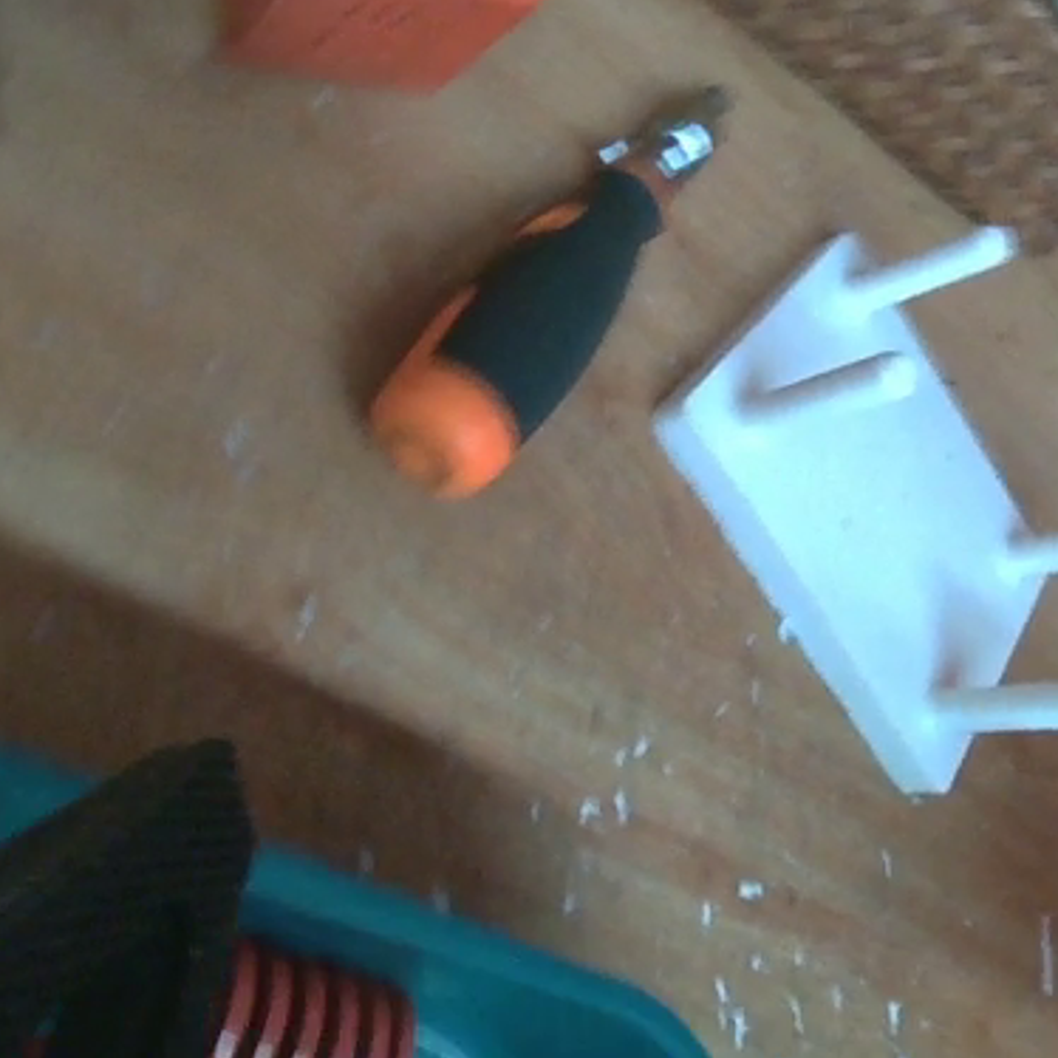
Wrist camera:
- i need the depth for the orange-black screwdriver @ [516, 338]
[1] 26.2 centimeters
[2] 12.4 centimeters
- [1]
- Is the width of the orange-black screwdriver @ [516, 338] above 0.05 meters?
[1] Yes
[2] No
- [2]
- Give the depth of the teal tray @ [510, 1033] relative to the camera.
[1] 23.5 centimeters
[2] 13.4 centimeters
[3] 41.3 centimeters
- [1]
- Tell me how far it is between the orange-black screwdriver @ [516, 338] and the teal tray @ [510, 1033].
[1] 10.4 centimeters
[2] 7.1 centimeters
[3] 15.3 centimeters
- [3]
